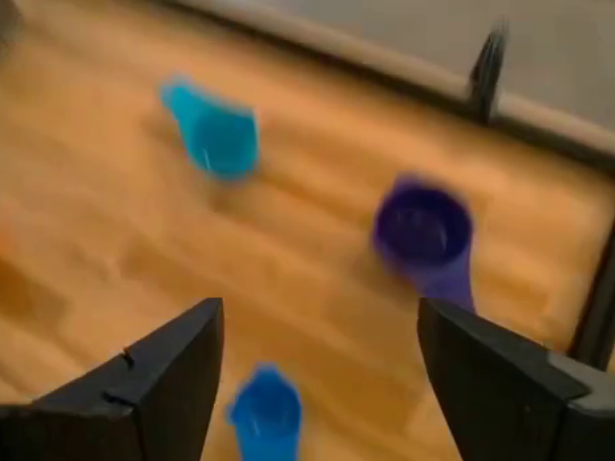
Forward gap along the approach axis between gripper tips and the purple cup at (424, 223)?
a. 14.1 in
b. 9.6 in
b.
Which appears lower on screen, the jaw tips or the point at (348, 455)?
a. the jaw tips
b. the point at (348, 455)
b.
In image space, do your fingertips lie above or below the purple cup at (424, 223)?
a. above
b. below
b.
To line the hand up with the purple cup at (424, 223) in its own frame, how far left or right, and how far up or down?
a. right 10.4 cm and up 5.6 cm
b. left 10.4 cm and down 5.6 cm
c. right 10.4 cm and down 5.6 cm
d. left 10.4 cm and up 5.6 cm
c.
